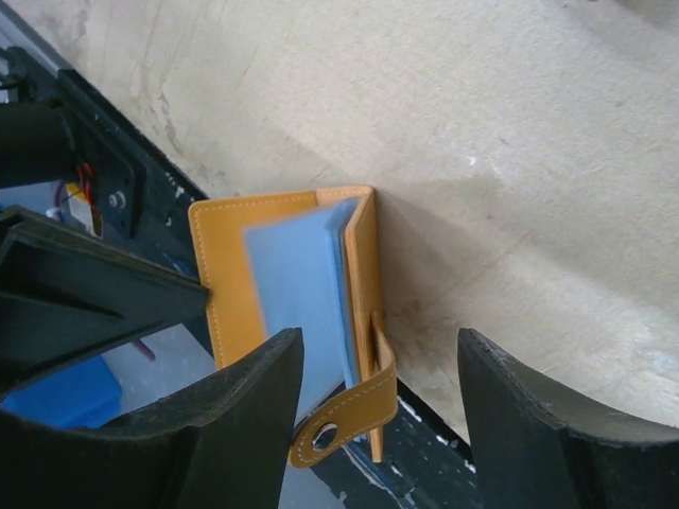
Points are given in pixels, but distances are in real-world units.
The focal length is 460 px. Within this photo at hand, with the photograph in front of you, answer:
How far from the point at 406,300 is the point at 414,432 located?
0.077 m

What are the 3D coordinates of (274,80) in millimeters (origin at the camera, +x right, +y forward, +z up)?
(-33, 246, 91)

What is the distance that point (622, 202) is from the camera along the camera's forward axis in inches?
6.02

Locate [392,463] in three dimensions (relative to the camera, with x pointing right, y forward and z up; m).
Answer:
(0.031, 0.269, -0.124)

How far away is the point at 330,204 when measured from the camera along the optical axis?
0.727 feet

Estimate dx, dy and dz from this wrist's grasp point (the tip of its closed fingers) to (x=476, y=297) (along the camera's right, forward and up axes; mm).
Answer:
(50, 56, 9)

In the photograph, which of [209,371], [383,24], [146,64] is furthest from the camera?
[209,371]

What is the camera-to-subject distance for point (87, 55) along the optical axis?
14.36 inches

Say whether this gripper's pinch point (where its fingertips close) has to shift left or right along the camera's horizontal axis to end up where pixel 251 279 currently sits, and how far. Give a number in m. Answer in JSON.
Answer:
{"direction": "left", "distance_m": 0.053}

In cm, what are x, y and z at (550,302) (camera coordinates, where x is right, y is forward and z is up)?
(8.6, 18.1, -2.0)

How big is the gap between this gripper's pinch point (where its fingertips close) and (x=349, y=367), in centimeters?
3.1

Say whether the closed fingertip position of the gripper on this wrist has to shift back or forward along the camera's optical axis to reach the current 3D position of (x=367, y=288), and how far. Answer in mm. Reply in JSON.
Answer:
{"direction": "forward", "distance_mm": 39}

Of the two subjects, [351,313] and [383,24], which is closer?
[351,313]

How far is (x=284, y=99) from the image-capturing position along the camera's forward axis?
9.64 inches

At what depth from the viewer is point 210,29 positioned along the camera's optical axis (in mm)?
266

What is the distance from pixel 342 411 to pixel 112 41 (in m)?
0.315

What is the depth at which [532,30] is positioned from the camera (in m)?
0.157

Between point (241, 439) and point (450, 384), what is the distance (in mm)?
166

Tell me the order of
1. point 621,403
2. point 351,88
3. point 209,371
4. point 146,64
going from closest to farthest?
point 621,403 → point 351,88 → point 146,64 → point 209,371

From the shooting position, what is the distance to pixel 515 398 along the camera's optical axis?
3.27 inches

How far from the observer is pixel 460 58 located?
0.580 feet

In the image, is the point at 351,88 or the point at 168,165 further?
the point at 168,165

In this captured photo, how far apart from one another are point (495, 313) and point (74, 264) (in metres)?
0.175

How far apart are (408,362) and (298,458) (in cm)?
11.3

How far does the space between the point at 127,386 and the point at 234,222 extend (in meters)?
0.366

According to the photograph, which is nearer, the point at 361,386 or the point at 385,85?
the point at 361,386

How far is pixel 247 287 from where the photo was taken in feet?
0.733
